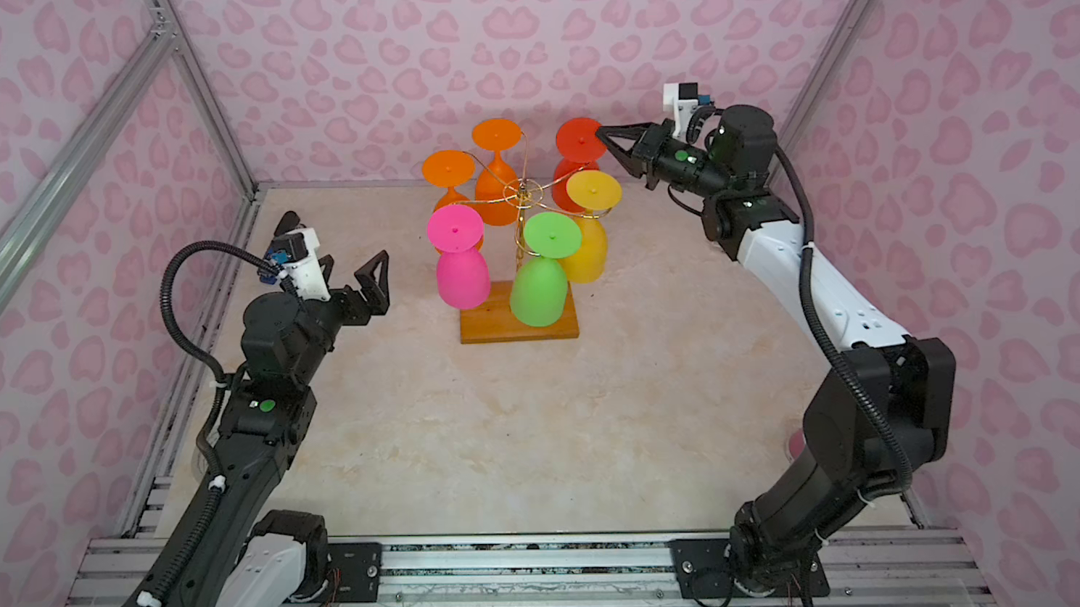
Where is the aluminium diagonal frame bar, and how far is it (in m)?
(157, 46), 0.888 m
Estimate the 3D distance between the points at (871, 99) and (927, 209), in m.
0.22
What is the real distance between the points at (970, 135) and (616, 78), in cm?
54.7
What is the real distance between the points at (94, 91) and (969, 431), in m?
1.35
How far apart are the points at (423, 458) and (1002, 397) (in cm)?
80.7
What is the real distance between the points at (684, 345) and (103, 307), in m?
0.95
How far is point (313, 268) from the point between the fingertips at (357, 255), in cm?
11.1
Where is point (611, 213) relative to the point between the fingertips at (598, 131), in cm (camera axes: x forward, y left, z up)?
-5.1, -0.6, -11.9
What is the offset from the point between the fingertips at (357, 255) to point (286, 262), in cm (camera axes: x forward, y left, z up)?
-13.1, 5.4, -0.2
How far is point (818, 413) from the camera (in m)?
0.50
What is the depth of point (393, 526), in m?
0.80
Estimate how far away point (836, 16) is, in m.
0.97
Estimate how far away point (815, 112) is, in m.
1.07
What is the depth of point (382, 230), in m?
1.15
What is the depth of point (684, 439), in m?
0.87
